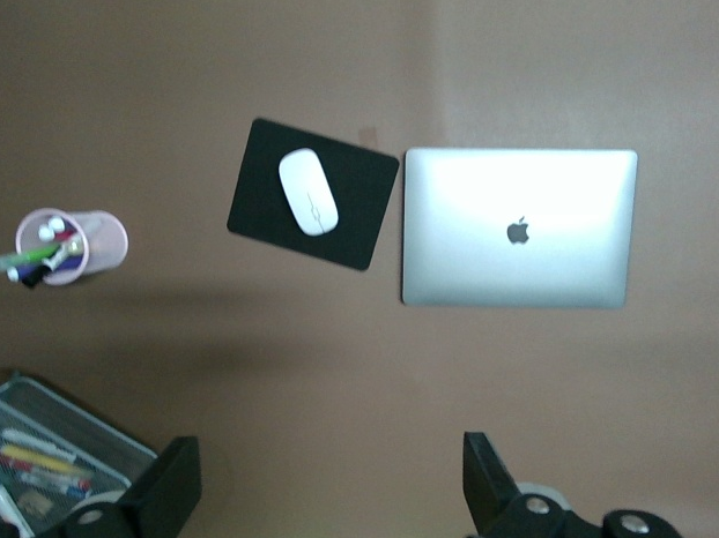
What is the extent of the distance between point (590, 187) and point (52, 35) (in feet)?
2.457

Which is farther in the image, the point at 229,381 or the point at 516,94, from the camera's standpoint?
the point at 229,381

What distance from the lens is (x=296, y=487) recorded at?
2.202 feet

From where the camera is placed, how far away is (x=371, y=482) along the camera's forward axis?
663 millimetres

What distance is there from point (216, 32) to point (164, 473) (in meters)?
0.615

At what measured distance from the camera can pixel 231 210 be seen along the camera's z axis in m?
0.624

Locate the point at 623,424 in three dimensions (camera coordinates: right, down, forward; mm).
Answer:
(378, 223, 631)

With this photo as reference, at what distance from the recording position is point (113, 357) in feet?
2.169

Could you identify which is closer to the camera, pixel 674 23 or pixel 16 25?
pixel 674 23

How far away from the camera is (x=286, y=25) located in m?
0.589

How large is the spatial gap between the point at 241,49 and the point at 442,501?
70.3 cm

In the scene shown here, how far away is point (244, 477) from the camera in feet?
2.210

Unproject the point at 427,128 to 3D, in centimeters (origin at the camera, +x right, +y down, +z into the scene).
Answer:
(9.0, -18.6, 59.5)

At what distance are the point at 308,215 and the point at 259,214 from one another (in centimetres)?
7.4

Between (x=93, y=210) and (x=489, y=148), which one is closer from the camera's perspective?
(x=489, y=148)

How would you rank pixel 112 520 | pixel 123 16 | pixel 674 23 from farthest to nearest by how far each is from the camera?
pixel 123 16, pixel 674 23, pixel 112 520

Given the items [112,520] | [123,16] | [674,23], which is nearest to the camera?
[112,520]

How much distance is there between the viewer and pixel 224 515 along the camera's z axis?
0.683m

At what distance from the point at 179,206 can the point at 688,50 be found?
698 mm

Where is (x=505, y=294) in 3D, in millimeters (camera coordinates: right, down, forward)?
(200, 36, 611)

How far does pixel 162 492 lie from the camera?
0.122 m

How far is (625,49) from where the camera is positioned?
569 millimetres

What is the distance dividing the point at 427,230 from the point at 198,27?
407 mm
